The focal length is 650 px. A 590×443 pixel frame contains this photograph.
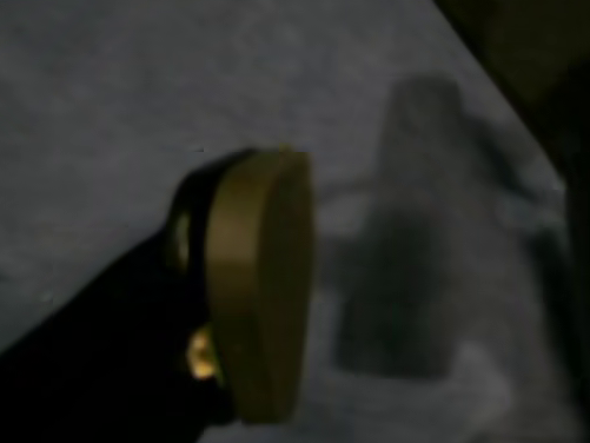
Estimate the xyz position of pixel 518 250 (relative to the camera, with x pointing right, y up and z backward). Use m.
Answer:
(0.055, -0.007, -0.152)

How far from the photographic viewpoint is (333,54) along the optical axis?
0.170 m

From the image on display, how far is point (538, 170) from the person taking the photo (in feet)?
0.493

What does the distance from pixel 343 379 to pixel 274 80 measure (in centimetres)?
8.0

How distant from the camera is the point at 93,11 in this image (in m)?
0.195

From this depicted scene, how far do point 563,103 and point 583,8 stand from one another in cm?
2.4

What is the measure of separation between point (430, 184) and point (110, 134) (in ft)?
0.297

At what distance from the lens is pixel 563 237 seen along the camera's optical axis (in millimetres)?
148

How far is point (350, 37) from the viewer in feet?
0.552

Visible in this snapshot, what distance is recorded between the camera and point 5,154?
0.203 meters

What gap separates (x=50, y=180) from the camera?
7.79 inches

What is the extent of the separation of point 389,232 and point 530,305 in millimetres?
40

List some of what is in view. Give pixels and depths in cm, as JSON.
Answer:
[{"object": "t-shirt", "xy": [124, 68], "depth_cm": 19.1}]

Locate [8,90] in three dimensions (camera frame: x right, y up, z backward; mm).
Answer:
(-79, 38, -204)

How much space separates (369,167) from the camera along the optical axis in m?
0.165
